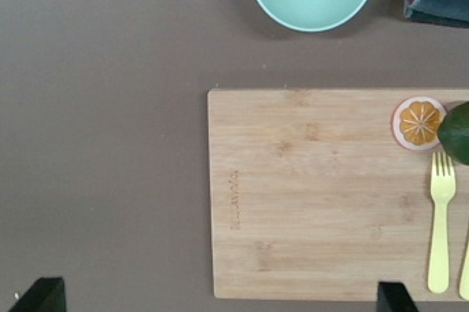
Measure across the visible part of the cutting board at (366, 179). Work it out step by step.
Actual span ≈ 23.8 cm
Endpoints: (366, 89), (366, 300)
Apparent span = 300 - 89 = 211 px
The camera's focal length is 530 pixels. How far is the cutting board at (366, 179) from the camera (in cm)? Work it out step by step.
Distance = focal length * actual span / apparent span = 530 * 23.8 / 211 = 59.8 cm
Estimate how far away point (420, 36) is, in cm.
55.2
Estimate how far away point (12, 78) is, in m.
0.587
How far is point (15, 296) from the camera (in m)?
0.629
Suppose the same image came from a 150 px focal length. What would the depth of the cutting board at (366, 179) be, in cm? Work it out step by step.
Distance = focal length * actual span / apparent span = 150 * 23.8 / 211 = 16.9 cm
